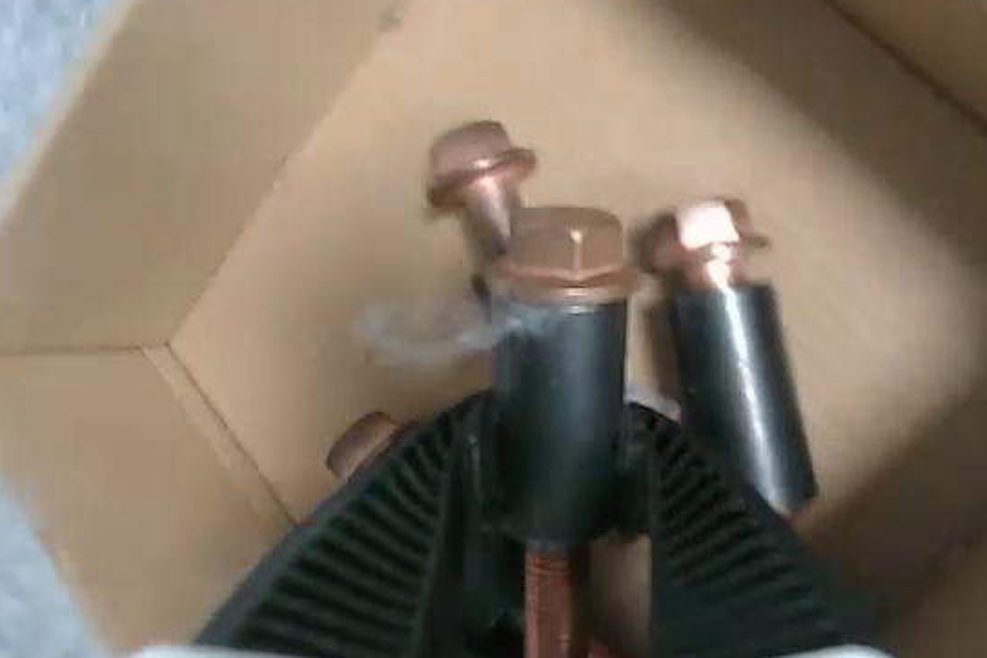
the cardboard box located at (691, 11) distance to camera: 0.15 meters
